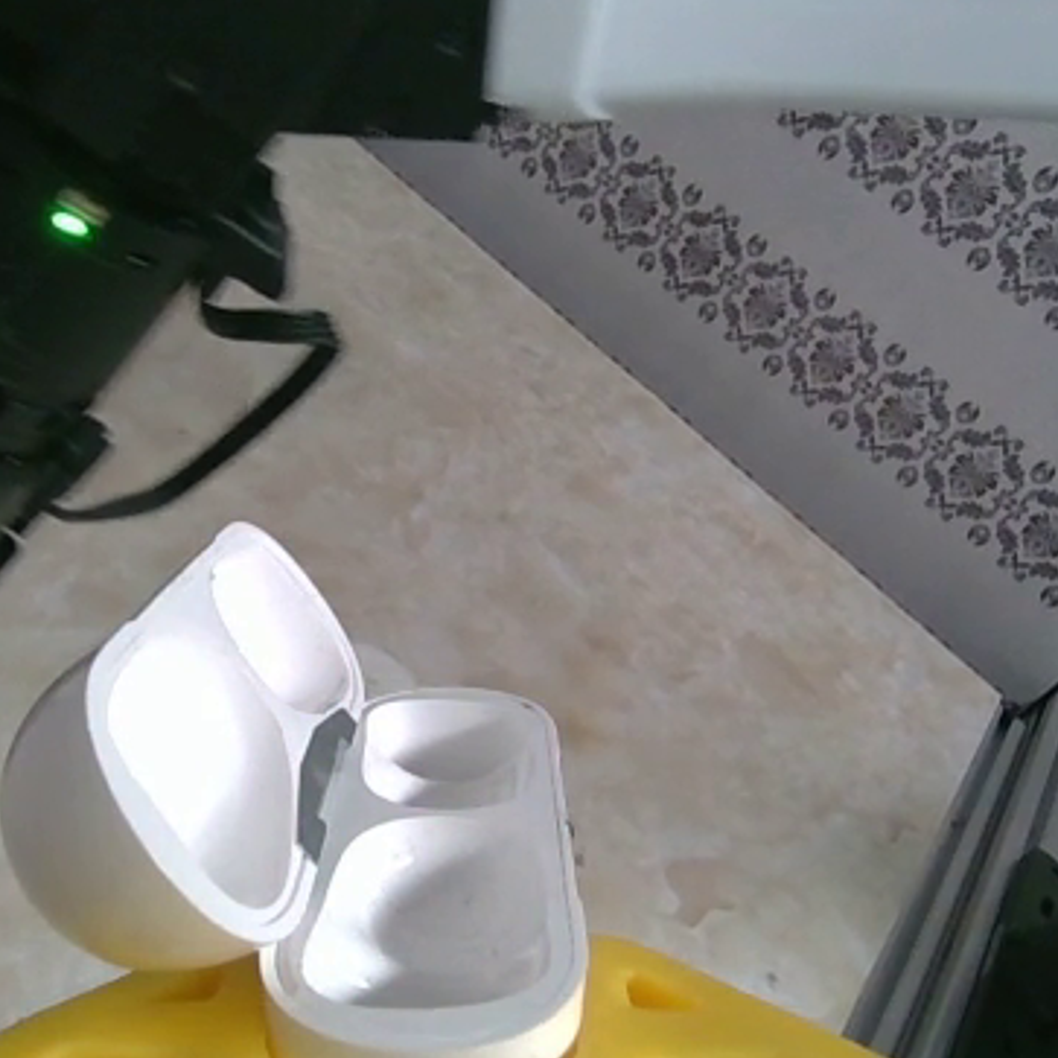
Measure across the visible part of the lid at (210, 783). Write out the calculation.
True size ≈ 2.2 cm
Endpoints: (94, 655), (310, 893)
Size in the image = √((310 − 94)² + (893 − 655)²) = 321 px
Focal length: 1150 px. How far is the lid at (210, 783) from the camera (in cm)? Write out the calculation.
Depth = focal length × true size / size in the image = 1150 × 2.2 / 321 = 7.9 cm
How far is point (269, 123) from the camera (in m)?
0.180
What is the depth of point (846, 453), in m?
0.788
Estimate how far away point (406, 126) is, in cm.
19.1
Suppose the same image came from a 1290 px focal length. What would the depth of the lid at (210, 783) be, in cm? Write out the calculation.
Depth = focal length × true size / size in the image = 1290 × 2.2 / 321 = 8.8 cm
